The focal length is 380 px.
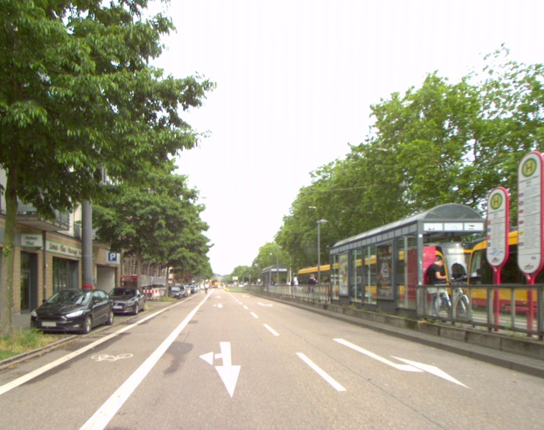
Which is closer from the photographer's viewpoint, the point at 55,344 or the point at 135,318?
the point at 55,344

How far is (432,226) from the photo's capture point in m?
11.1

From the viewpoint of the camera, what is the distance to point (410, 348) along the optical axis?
30.8 feet

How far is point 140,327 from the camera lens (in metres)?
14.2

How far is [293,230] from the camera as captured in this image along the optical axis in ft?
199

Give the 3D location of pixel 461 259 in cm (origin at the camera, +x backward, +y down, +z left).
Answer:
(-2249, 260, -1012)

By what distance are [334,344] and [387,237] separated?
169 inches

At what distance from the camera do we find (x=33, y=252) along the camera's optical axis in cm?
1706

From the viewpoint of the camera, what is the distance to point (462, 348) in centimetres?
843

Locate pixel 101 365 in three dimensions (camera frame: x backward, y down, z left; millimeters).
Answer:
(-7363, 3159, 3655)

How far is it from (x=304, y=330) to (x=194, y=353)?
5.38 meters

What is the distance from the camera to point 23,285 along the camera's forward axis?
720 inches

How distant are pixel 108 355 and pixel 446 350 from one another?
770 cm

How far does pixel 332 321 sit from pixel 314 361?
818 centimetres

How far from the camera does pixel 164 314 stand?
2008 centimetres

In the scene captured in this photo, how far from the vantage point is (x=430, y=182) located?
32.4m

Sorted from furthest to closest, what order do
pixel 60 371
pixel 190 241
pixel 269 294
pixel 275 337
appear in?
pixel 269 294, pixel 190 241, pixel 275 337, pixel 60 371

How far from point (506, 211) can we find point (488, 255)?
35.2 inches

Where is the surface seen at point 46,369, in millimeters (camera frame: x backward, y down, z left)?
(-6861, 3096, 4613)

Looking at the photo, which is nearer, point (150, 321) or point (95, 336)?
point (95, 336)

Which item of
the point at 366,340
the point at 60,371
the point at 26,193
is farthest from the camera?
the point at 366,340

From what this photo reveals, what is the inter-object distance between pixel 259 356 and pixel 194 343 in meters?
2.68

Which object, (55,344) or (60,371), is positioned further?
(55,344)
